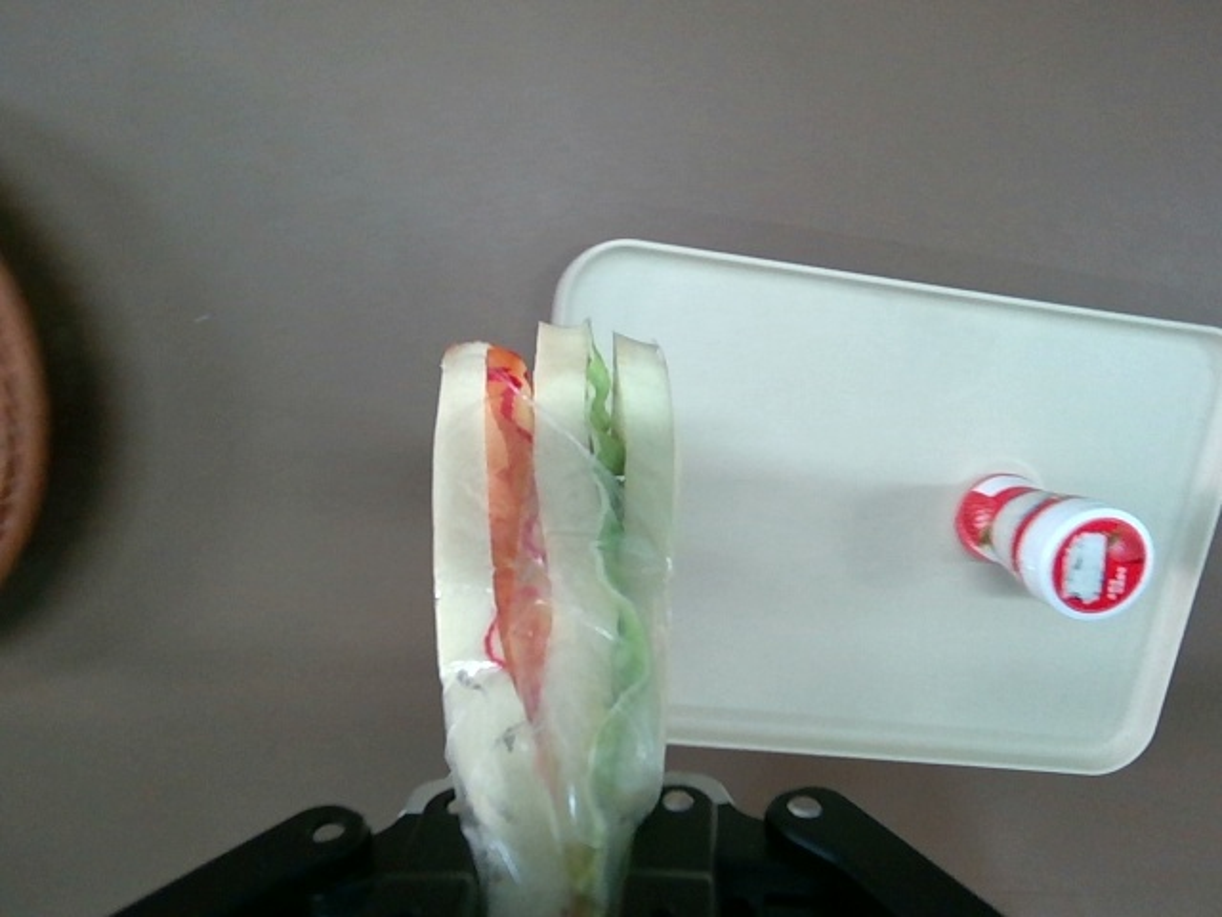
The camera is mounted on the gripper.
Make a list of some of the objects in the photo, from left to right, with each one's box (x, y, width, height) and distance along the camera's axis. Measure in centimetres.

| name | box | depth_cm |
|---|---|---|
| white plastic tray | [556, 241, 666, 533] | 39.3 |
| red and white bottle | [955, 474, 200, 147] | 33.9 |

